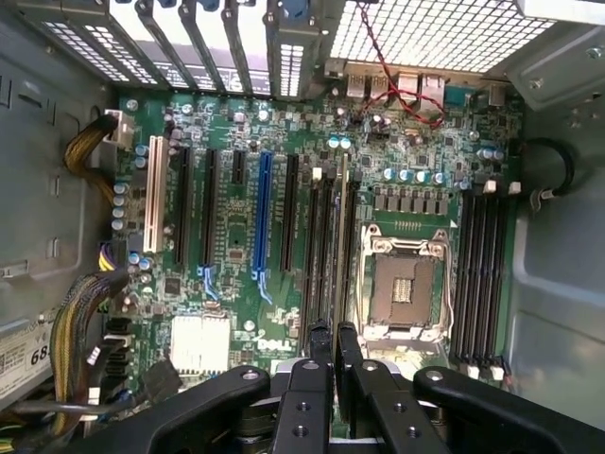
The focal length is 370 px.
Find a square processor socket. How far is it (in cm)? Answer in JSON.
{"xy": [402, 297], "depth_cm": 30.0}
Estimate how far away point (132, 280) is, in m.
0.289
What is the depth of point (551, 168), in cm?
26.9
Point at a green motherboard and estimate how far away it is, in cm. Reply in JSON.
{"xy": [215, 306], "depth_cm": 29.3}
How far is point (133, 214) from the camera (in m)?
0.286
